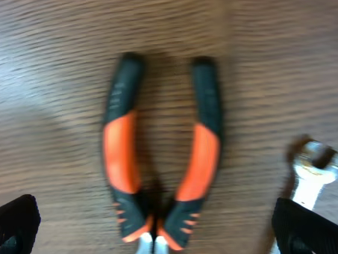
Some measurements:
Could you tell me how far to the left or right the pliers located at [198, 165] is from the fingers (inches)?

right: 0.7

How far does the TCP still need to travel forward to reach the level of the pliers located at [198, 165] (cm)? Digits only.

1.5

